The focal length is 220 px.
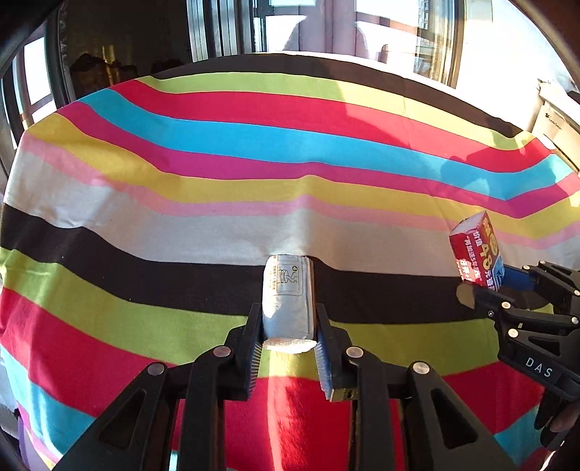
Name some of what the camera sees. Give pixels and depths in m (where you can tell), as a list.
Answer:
- striped tablecloth [253, 144]: 0.285 m
- small white tissue pack [288, 296]: 0.103 m
- white box [554, 120]

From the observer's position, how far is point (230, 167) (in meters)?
0.268

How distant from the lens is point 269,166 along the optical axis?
27.6 centimetres

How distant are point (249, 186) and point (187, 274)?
5.04 inches

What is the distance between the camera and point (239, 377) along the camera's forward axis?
0.069 m

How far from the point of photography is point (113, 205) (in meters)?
0.175

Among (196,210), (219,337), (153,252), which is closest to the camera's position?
(219,337)

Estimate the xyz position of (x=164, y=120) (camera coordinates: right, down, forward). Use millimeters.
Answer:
(-188, -198, 262)

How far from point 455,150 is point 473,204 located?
133 mm

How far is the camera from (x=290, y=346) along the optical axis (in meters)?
0.098

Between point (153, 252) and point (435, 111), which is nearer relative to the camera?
point (153, 252)

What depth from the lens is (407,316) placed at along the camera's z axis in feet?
0.472

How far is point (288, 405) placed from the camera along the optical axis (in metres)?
0.098

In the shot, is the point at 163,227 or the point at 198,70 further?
the point at 198,70

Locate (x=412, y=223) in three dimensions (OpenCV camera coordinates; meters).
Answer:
(0.132, -0.028, 0.208)

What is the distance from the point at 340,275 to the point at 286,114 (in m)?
0.263

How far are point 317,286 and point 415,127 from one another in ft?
1.094

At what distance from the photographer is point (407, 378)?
6.3 centimetres
